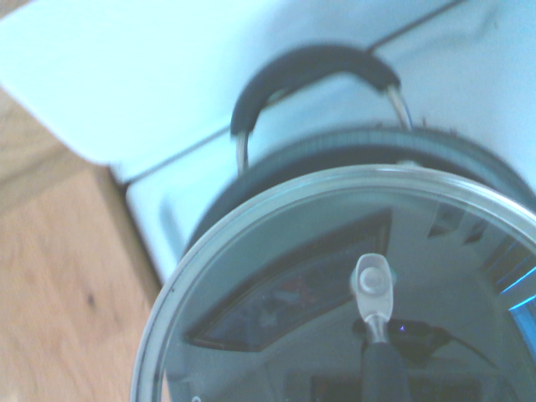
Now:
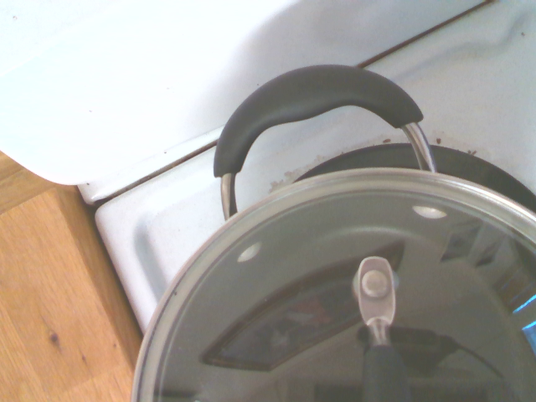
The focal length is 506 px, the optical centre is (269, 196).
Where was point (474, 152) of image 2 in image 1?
[455, 131]
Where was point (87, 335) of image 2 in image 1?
[119, 295]
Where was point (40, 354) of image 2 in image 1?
[78, 313]
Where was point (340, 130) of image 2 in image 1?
[338, 113]
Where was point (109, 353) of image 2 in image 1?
[138, 311]
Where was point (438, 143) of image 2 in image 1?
[424, 124]
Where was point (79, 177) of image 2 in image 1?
[112, 156]
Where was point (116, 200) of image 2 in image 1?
[144, 180]
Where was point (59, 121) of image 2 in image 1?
[98, 103]
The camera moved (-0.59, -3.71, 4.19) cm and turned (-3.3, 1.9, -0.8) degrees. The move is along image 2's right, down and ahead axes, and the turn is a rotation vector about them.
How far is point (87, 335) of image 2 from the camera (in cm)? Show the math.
Same point in image 1: (119, 295)
Lens distortion: small
Corrected for the turn = (119, 295) rotated by (3.3, -1.9, 0.8) degrees = (101, 264)
Parallax in y = 264 - 335 = -71 px
Pixels from centre = 264 - 196 = 68 px
Depth = (focal length * move down - pixels from centre * move ahead) / parallax = (506 * (-3.71) - 68 * 4.19) / (-71) = (-1877.26 - 284.92) / (-71) = -2162.18 / (-71) = 30.5 cm
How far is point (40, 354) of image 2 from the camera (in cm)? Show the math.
Same point in image 1: (78, 313)
Lens distortion: small
Corrected for the turn = (78, 313) rotated by (3.3, -1.9, 0.8) degrees = (59, 281)
Parallax in y = 281 - 354 = -73 px
Pixels from centre = 281 - 196 = 85 px
Depth = (focal length * move down - pixels from centre * move ahead) / parallax = (506 * (-3.71) - 85 * 4.19) / (-73) = (-1877.26 - 356.15) / (-73) = -2233.41 / (-73) = 30.6 cm
